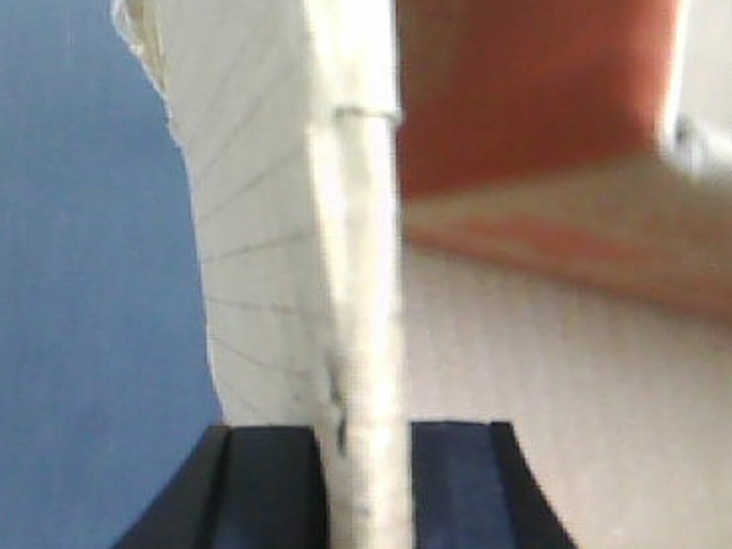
Give me the depth of point (307, 420). I need it in centimetres. Answer in JSON.
Answer:
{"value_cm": 10}
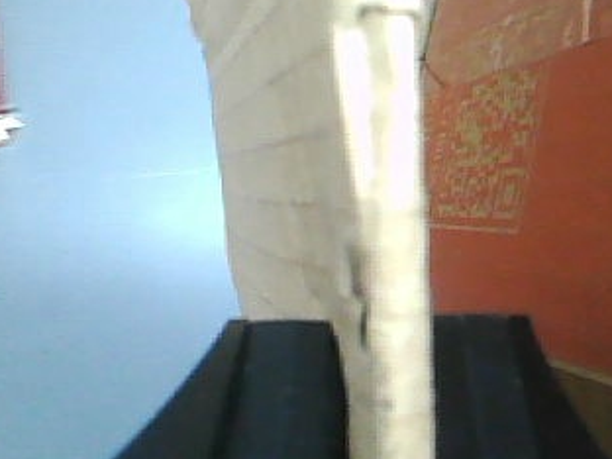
Give me the depth of point (401, 281). I need it in centimetres. Answer in JSON.
Answer:
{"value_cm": 9}
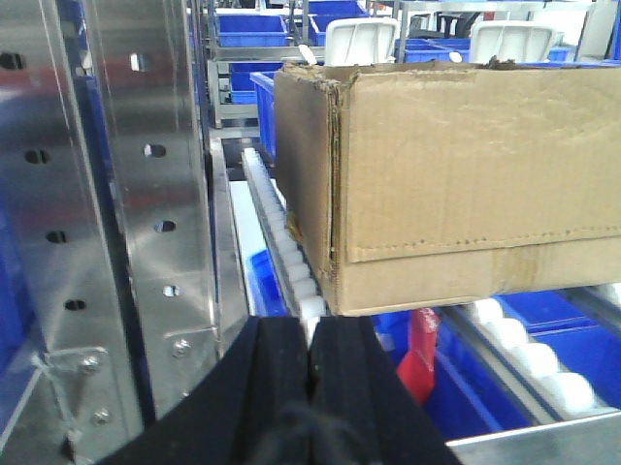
Give me the depth of the box located at (456, 185). I need it in centimetres. Answer in JSON.
Answer:
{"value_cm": 35}
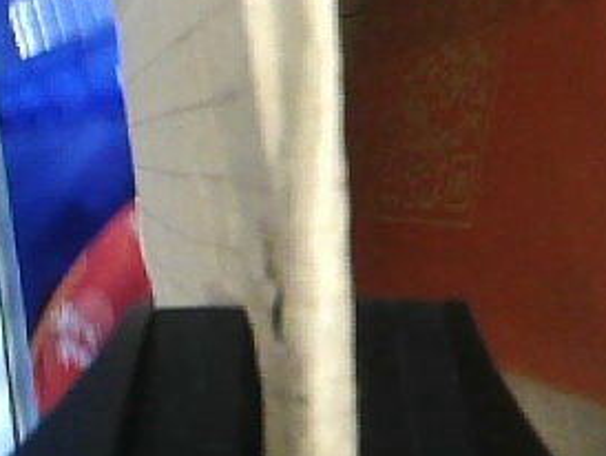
Give me the depth of point (144, 125). I need it in centimetres. Answer in JSON.
Answer:
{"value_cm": 16}
